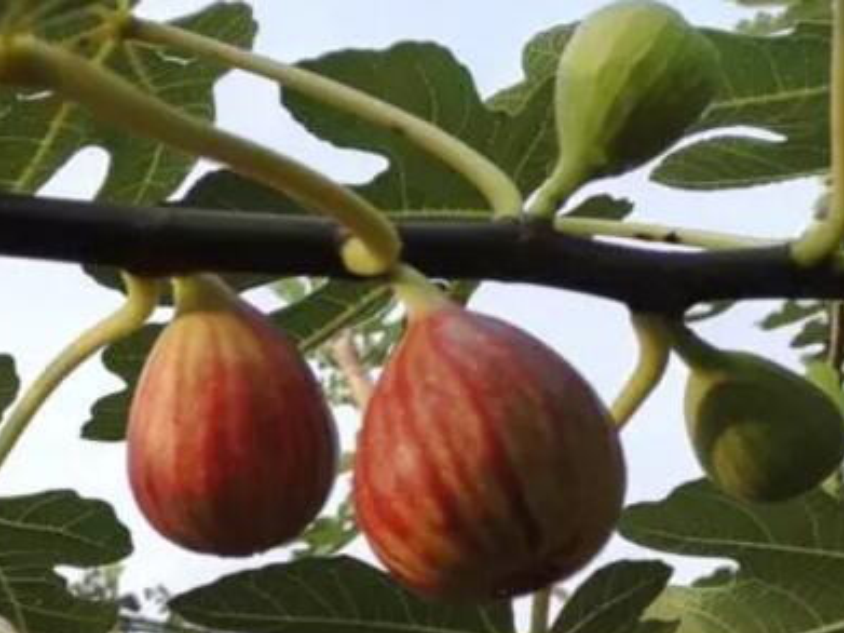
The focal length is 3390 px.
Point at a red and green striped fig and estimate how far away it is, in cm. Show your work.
Position in the image: (484, 459)
Opposite edges: (430, 290), (525, 593)
Apparent span = √((525 − 430)² + (593 − 290)²) = 318 px
Real span ≈ 5.5 cm
Distance = focal length × real span ÷ apparent span = 3390 × 5.5 ÷ 318 = 58.6 cm
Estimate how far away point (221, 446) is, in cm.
60.9
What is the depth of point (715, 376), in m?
0.66
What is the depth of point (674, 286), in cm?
62.0
